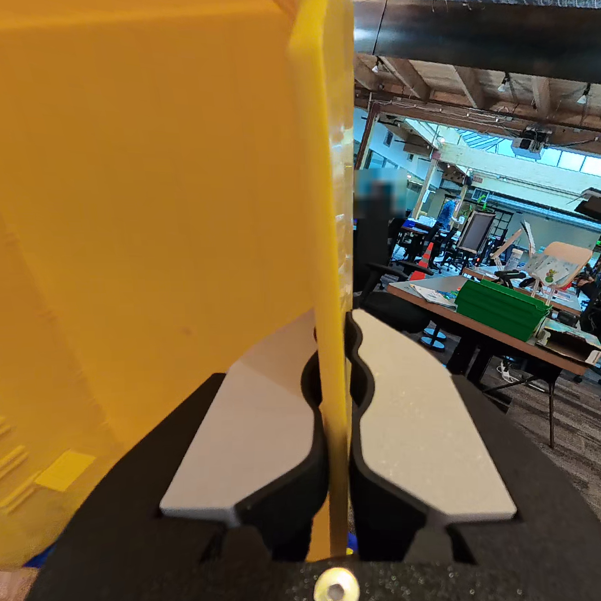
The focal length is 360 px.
- please estimate depth for point 258,156
Give it in centimeters. Digits only.
= 15.8
- which one is more distant point 208,523 or point 54,253
= point 54,253
- I need the actual distance from point 232,15 to point 208,523, not the on-screen one. Give it in centimeters. Digits only.
= 15.9
- what is distance of point 117,117 to the camera
Give it in centimeters. Digits only.
= 16.9
- Find the real distance, not the image one, between point 258,156 and point 557,34. Give it in centimeters. Digits only.
= 419.3
